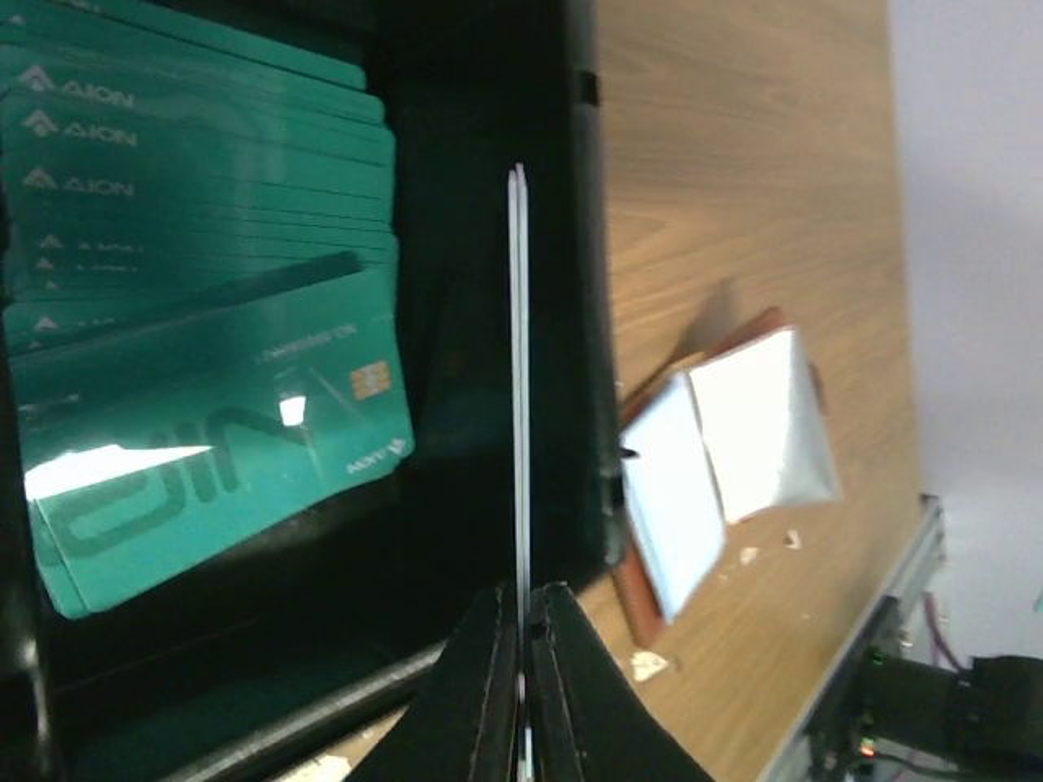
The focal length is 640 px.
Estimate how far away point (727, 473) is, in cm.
32.6
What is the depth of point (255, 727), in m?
0.123
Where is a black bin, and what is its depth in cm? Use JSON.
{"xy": [240, 667], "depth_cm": 14.7}
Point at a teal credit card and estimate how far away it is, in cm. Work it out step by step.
Position in the image: (215, 440)
Edges: (185, 320), (241, 539)
Size in the image = √((241 - 185)² + (539 - 320)²) = 226 px
Actual size ≈ 5.3 cm
Distance = focal length · actual size / size in the image = 640 · 5.3 / 226 = 15.0 cm
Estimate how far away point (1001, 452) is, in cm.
66.1
